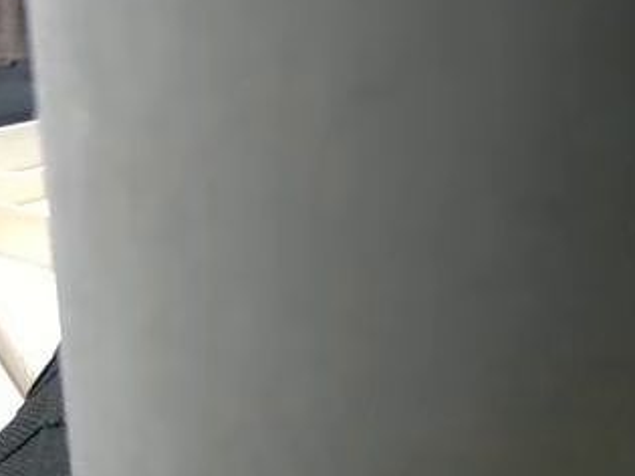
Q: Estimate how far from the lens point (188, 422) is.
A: 2.0 in.
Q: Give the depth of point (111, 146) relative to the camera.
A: 1.9 in.
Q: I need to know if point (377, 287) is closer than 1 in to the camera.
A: Nope.
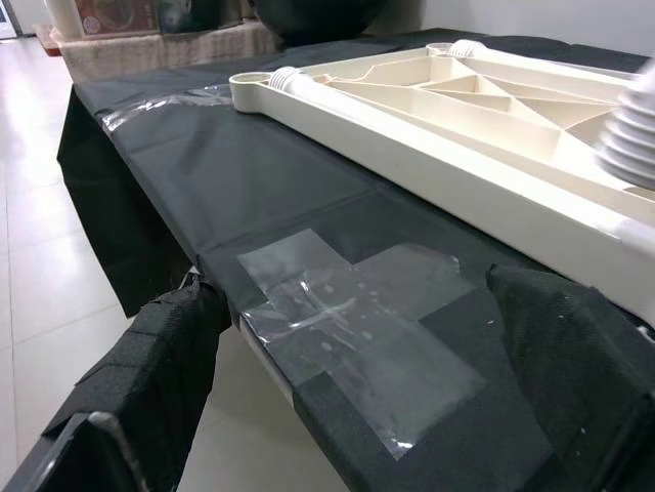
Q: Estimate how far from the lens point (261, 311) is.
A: 9.1 in.
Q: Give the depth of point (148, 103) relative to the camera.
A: 21.5 in.
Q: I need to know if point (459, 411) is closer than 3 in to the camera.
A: Nope.
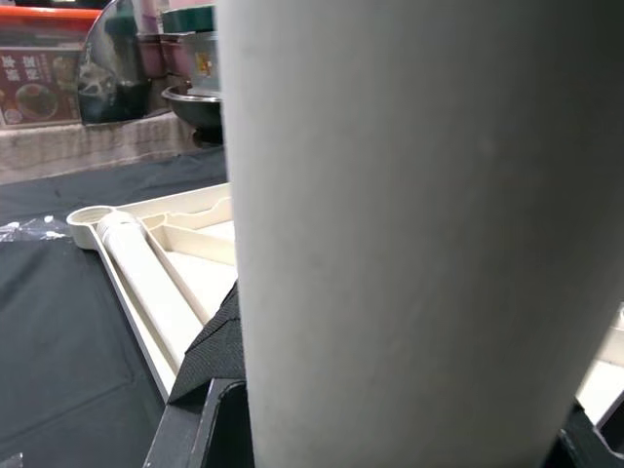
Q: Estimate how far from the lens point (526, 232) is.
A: 1.8 in.
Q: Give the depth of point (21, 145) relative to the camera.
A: 40.5 in.
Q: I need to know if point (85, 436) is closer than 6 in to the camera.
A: Nope.
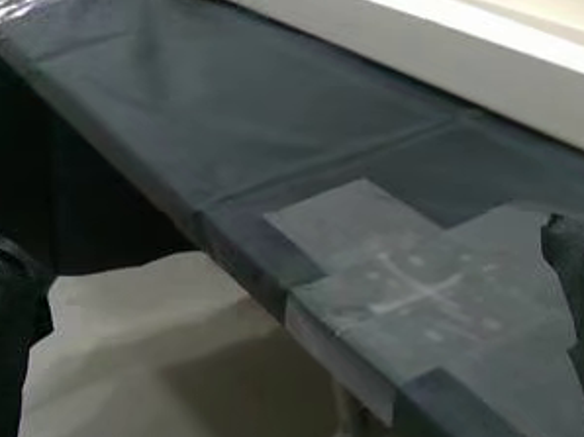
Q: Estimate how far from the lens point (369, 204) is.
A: 13.5 in.
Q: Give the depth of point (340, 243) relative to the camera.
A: 12.5 in.
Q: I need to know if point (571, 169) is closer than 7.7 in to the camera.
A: Nope.
